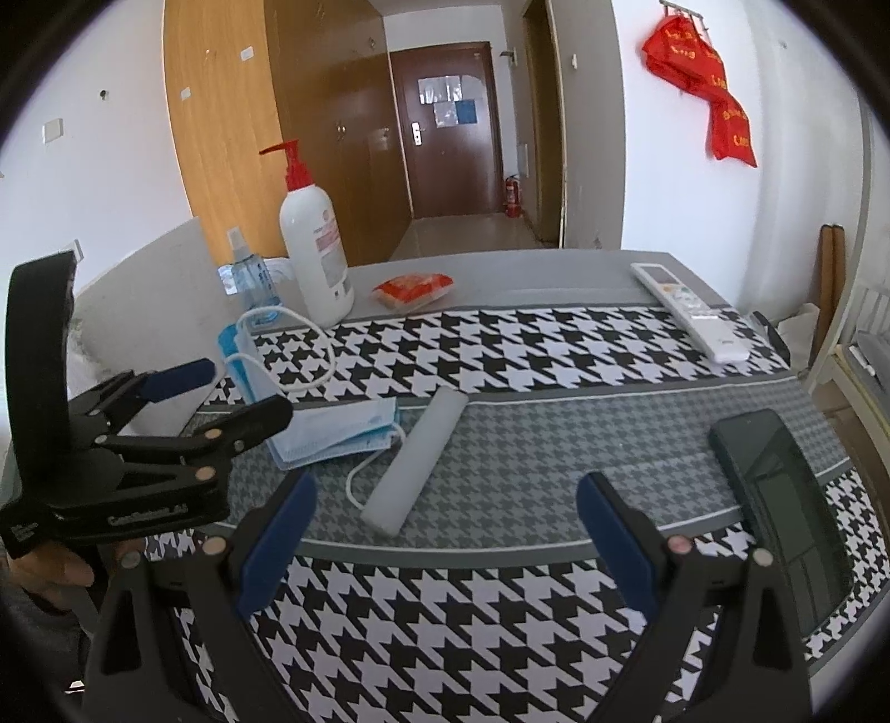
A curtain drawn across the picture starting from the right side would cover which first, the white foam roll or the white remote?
the white remote

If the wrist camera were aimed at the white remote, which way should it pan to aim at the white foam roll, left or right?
left

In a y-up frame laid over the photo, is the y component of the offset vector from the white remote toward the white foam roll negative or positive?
negative

